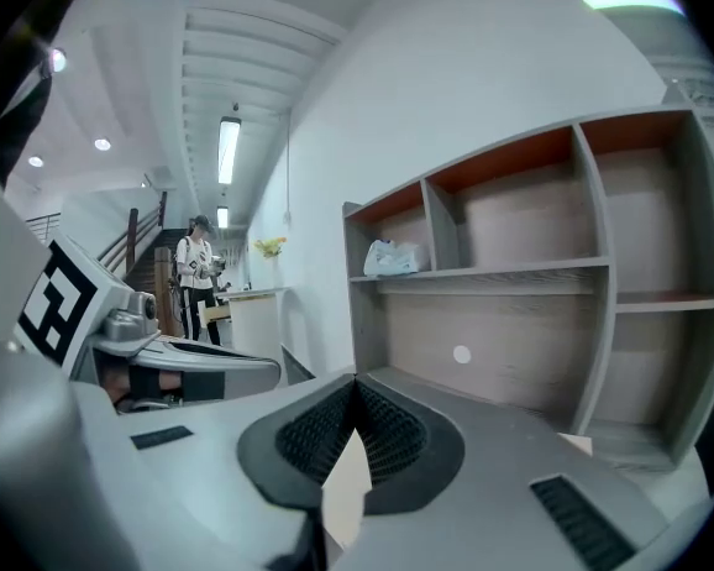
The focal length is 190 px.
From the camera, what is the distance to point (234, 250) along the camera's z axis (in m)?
3.912

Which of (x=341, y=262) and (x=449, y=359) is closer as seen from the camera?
(x=449, y=359)

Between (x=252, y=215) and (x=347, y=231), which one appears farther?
(x=252, y=215)

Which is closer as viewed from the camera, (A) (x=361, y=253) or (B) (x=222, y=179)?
(A) (x=361, y=253)

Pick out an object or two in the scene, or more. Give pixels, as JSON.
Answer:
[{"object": "sheet", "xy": [576, 441]}, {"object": "person", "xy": [198, 278]}]

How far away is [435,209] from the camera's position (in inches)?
14.79

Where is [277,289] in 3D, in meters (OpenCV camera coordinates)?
(-0.460, 0.026, 1.025)

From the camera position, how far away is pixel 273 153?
1930 millimetres

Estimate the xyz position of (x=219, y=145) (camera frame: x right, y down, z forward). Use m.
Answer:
(-1.404, -1.427, 1.355)

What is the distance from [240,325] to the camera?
0.960 metres

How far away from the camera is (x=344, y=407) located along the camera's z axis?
0.091 metres

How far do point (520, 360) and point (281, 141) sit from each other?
2.544 m

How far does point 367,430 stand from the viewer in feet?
0.291

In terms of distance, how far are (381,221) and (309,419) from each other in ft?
2.166

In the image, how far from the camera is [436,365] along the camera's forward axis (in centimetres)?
51.7

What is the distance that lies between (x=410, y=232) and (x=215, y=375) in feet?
1.882

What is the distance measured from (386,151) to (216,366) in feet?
2.509

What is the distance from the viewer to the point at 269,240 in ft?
3.597
